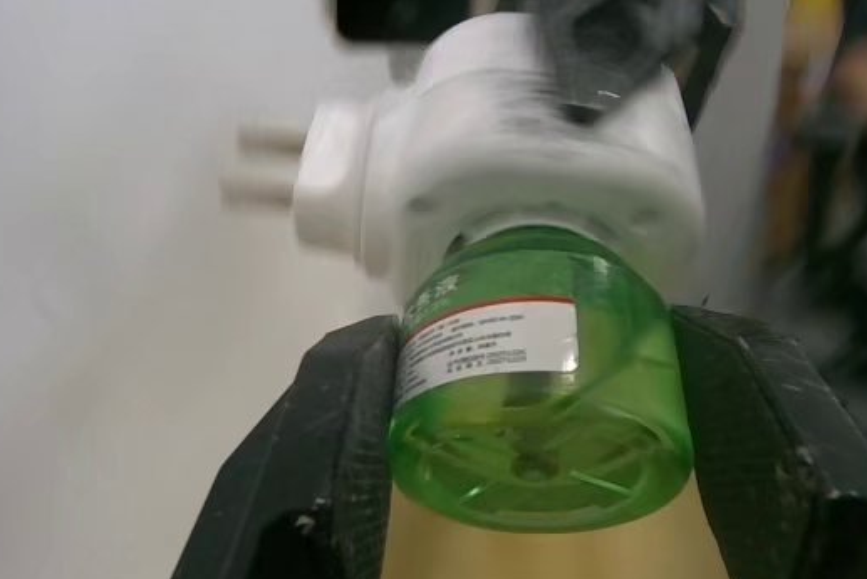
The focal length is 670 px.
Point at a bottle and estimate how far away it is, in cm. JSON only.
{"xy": [540, 418], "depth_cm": 8.0}
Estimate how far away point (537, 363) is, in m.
0.08
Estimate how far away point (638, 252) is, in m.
0.11
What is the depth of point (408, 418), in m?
0.08
